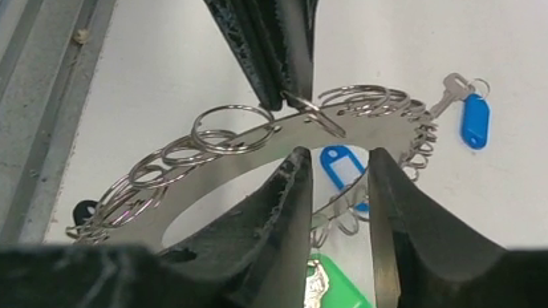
The green tag sits 15.5 centimetres from the gripper's fingertips.
For alignment with the blue-tagged key located at x=478, y=113, the direction of travel is right.
The remaining forward travel before the fingers are even with the blue-tagged key located at x=478, y=113 is 15.3 centimetres.
